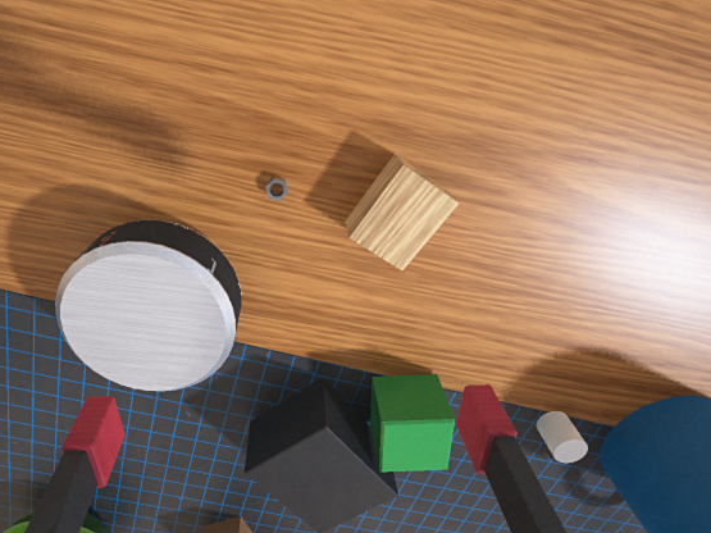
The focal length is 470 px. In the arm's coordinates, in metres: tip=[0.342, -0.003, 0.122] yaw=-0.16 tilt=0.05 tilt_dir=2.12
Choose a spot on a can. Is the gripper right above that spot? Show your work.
Can: at (150, 305)
Where the gripper would land: (294, 258)
Offset right in the picture ≈ -0.066 m
Offset up in the picture ≈ -0.007 m
Picture right, in the arm's axes = (cos(yaw), sin(yaw)) = (cos(-0.16), sin(-0.16)) = (0.987, -0.159)
Picture up, in the arm's axes = (-sin(yaw), cos(yaw)) = (0.159, 0.987)
Move = offset right × picture right + offset up × picture up = -0.066 × (0.987, -0.159) + (-0.007) × (0.159, 0.987) = (-0.066, 0.004) m
New position = tip + move = (0.342, -0.003) + (-0.066, 0.004) = (0.276, 0.001) m
Length of the move = √((-0.066)² + 0.004²) = 0.066 m
Lined up (within 0.02 m)? 0.066 ≥ 0.02, so no
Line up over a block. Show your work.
Block: at (399, 213)
Where the gripper would land: (294, 258)
Offset right in the picture ≈ 0.048 m
Offset up in the picture ≈ 0.031 m
Picture right, in the arm's axes = (cos(yaw), sin(yaw)) = (cos(-0.16), sin(-0.16)) = (0.987, -0.159)
Picture up, in the arm's axes = (-sin(yaw), cos(yaw)) = (0.159, 0.987)
Move = offset right × picture right + offset up × picture up = 0.048 × (0.987, -0.159) + 0.031 × (0.159, 0.987) = (0.052, 0.023) m
New position = tip + move = (0.342, -0.003) + (0.052, 0.023) = (0.394, 0.020) m
Length of the move = √(0.052² + 0.023²) = 0.057 m
Lined up before the move (within 0.02 m)? 0.057 ≥ 0.02, so no
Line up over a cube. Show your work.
Cube: at (410, 423)
Where the gripper would land: (294, 258)
Offset right in the picture ≈ 0.059 m
Offset up in the picture ≈ -0.079 m
Picture right, in the arm's axes = (cos(yaw), sin(yaw)) = (cos(-0.16), sin(-0.16)) = (0.987, -0.159)
Picture up, in the arm's axes = (-sin(yaw), cos(yaw)) = (0.159, 0.987)
Move = offset right × picture right + offset up × picture up = 0.059 × (0.987, -0.159) + (-0.079) × (0.159, 0.987) = (0.046, -0.087) m
New position = tip + move = (0.342, -0.003) + (0.046, -0.087) = (0.388, -0.090) m
Length of the move = √(0.046² + (-0.087)²) = 0.098 m
Lined up before the move (within 0.02 m)? 0.098 ≥ 0.02, so no
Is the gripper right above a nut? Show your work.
Nut: at (277, 195)
Where the gripper would land: (294, 258)
Offset right in the picture ≈ -0.008 m
Offset up in the picture ≈ 0.034 m
Picture right, in the arm's axes = (cos(yaw), sin(yaw)) = (cos(-0.16), sin(-0.16)) = (0.987, -0.159)
Picture up, in the arm's axes = (-sin(yaw), cos(yaw)) = (0.159, 0.987)
Move = offset right × picture right + offset up × picture up = -0.008 × (0.987, -0.159) + 0.034 × (0.159, 0.987) = (-0.002, 0.035) m
New position = tip + move = (0.342, -0.003) + (-0.002, 0.035) = (0.340, 0.032) m
Length of the move = √((-0.002)² + 0.035²) = 0.035 m
Lined up (within 0.02 m)? 0.035 ≥ 0.02, so no
